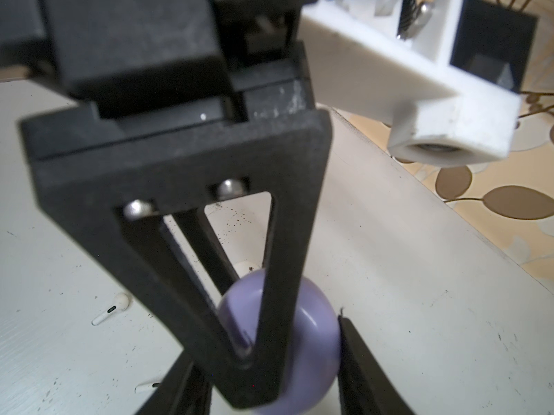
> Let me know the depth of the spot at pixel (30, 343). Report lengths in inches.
8.2 in from the camera.
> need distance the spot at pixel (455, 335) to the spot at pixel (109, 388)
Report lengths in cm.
Just about 44.3 cm.
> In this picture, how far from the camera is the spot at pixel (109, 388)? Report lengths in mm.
Looks like 209 mm.
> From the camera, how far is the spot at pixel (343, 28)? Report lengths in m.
Roughly 0.065 m.
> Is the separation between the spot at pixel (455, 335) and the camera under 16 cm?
nope
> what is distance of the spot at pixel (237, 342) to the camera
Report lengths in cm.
The depth is 7.9 cm.
